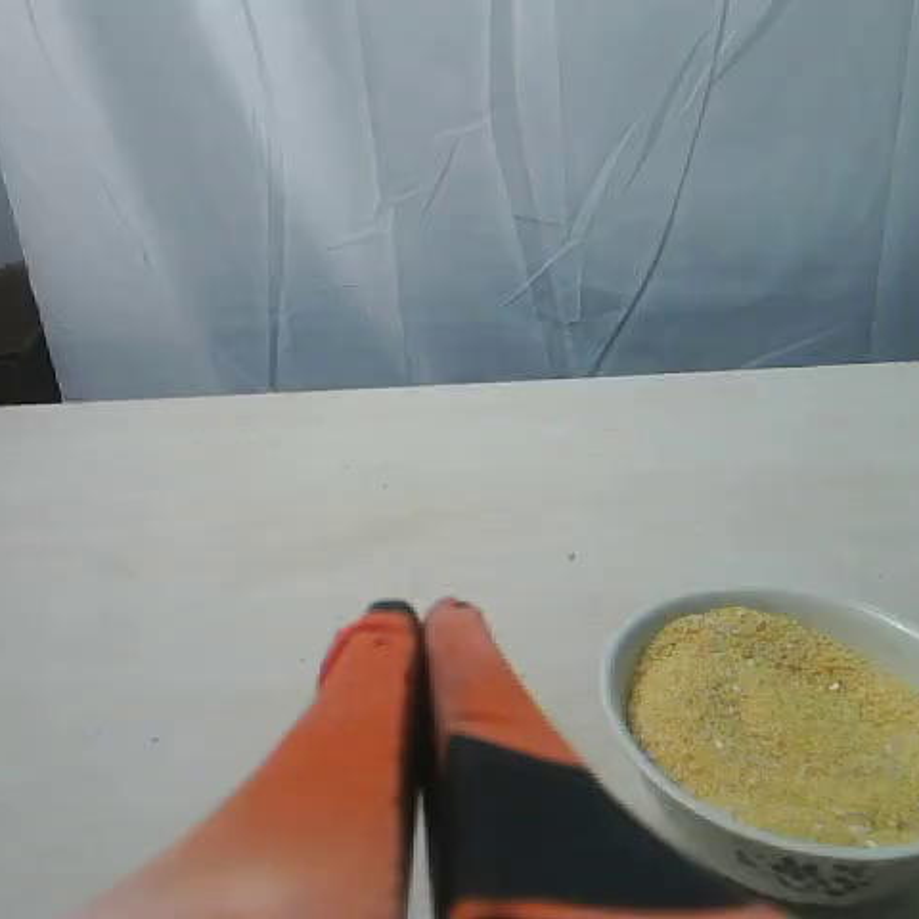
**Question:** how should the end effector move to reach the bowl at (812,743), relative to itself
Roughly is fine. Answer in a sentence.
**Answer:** Relative to the jaws and in their own frame, the bowl at (812,743) is 0.13 metres to the right, 0.14 metres down and 0.15 metres forward.

